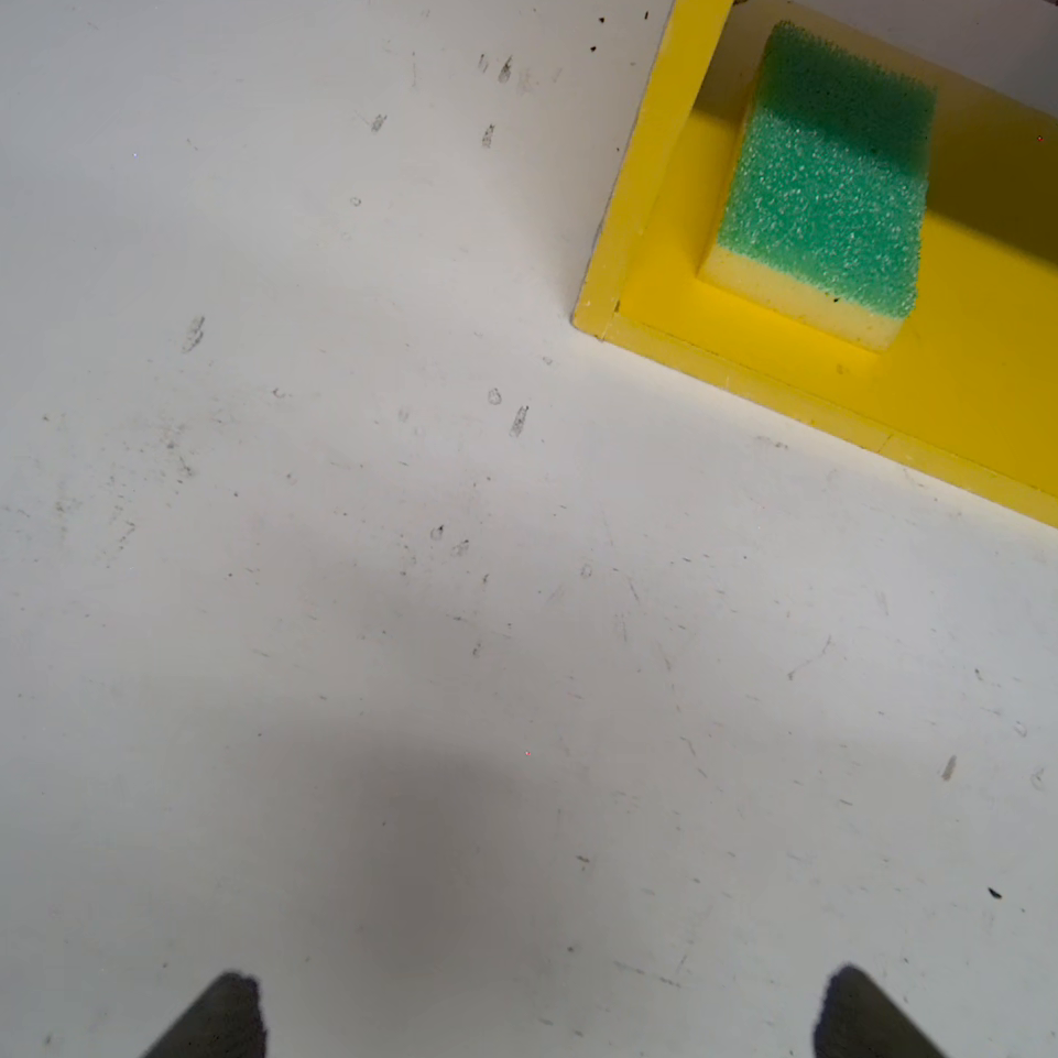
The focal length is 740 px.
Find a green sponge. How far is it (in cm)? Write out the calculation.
Location: (815, 248)
Endpoints: (738, 157), (923, 212)
Size in the image = √((923 - 738)² + (212 - 157)²) = 193 px
True size ≈ 6.7 cm
Distance = focal length · true size / size in the image = 740 · 6.7 / 193 = 25.7 cm
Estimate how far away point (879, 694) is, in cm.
21.9
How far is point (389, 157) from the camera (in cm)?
26.1
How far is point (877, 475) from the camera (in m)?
0.25
